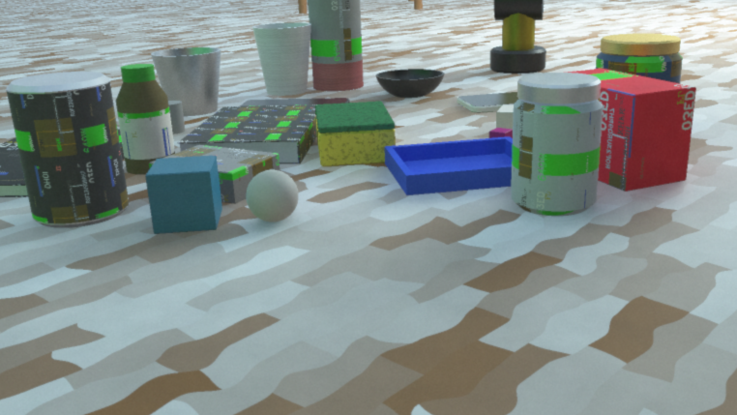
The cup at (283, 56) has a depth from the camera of 1055mm.
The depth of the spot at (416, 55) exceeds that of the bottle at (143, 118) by 726mm.
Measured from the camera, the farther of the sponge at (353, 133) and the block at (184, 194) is the sponge.
